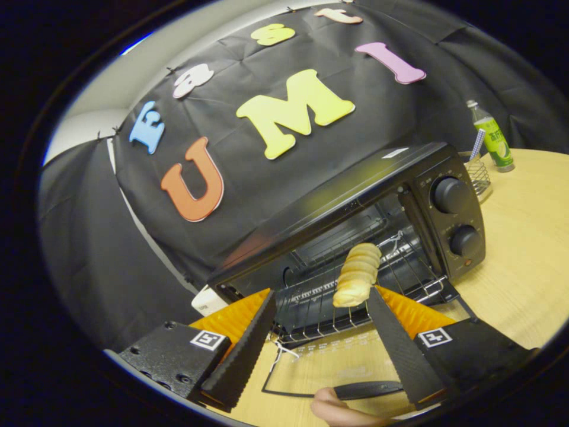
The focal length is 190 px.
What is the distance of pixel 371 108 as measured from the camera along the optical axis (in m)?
0.491

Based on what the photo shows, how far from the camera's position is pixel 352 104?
0.513 m

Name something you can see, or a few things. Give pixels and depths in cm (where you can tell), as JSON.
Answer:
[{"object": "green bottle", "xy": [493, 139]}, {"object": "wire rack", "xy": [317, 311]}, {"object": "black toaster oven", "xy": [347, 193]}, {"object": "pale ridged bread roll", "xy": [358, 274], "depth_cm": 18.8}, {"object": "wire basket", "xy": [478, 175]}, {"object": "door handle", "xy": [366, 389]}]

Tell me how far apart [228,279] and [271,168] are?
1.561 ft

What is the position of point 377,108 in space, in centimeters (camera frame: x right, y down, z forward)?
(27.4, -39.3, 48.5)

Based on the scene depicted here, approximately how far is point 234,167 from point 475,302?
28.81 inches

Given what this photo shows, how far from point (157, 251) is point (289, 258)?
0.757 metres

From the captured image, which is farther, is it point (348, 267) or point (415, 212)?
point (348, 267)

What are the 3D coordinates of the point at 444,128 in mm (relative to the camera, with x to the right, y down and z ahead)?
(521, -352, 430)

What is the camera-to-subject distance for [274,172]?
2.023 feet

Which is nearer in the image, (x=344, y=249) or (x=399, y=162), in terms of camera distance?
(x=399, y=162)

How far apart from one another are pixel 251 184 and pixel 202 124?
40.6cm

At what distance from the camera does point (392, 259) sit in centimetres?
25.1

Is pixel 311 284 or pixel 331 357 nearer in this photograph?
pixel 331 357

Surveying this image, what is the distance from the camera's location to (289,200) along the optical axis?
0.609 meters

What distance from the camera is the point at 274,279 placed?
1.052 ft

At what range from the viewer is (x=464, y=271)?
0.140 metres

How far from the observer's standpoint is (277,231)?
8.68 inches
